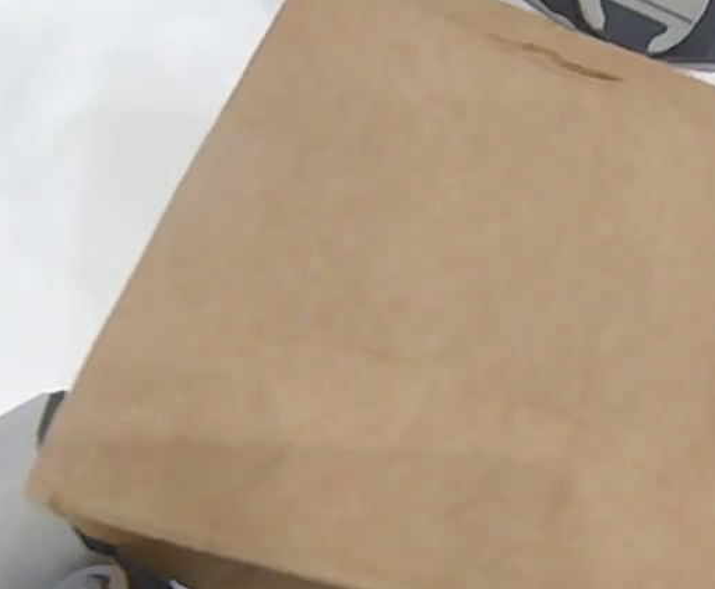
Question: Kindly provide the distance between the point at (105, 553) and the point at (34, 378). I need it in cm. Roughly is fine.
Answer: My estimate is 8 centimeters.

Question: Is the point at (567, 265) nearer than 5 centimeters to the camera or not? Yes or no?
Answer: No.

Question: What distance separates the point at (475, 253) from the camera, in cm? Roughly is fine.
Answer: Its depth is about 9 centimeters.

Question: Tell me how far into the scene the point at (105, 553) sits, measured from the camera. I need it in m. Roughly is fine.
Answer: Maybe 0.08 meters.

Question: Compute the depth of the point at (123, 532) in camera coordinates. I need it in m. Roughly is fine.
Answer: It's 0.07 meters away.

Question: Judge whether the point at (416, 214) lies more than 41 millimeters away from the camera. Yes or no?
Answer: Yes.

